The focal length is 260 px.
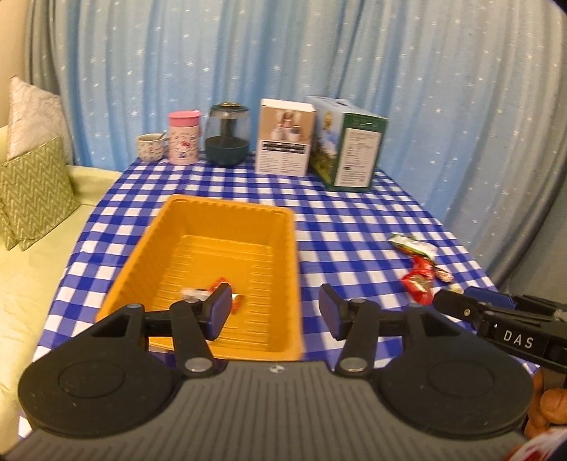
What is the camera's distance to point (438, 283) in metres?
0.42

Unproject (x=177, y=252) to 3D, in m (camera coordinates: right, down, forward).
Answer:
(-0.162, 0.046, 0.413)

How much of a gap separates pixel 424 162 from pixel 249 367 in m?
1.10

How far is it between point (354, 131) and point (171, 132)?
1.563ft

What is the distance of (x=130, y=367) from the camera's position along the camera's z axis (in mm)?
53

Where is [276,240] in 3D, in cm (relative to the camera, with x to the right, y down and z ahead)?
(0.2, 2.7, 44.1)

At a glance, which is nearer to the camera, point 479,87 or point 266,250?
point 266,250

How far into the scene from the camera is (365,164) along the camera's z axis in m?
0.63

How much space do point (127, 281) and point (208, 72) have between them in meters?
0.83

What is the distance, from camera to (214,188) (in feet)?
1.97

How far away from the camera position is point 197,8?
677 millimetres

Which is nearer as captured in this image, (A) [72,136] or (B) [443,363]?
(B) [443,363]

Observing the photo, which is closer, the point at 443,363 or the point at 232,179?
the point at 443,363

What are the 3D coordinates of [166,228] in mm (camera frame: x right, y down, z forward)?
(-172, 7, 390)

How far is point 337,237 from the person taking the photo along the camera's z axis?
0.51 meters

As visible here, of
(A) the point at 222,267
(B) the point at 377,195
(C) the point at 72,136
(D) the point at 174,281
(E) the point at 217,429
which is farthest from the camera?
(C) the point at 72,136

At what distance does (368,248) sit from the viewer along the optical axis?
1.605 feet

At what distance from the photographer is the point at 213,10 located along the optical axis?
68.1cm

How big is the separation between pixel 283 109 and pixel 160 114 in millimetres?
616

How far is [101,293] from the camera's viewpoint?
0.32 m

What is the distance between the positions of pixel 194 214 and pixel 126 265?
0.551 ft

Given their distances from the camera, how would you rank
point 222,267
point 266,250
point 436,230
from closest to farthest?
point 222,267
point 266,250
point 436,230

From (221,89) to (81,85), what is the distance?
721 millimetres
